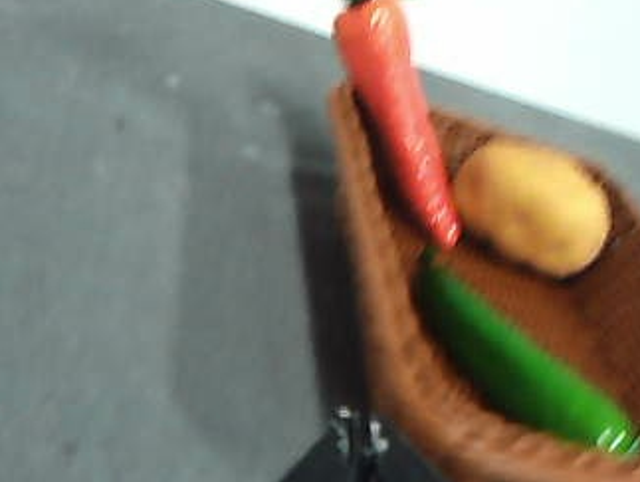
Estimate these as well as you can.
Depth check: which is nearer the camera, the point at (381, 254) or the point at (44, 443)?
It's the point at (44, 443).
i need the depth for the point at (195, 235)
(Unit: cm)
Estimated at 44.0 cm.
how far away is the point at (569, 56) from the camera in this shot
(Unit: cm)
Around 83.5 cm.
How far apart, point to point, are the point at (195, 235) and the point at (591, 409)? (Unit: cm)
About 20.2 cm, straight-line.
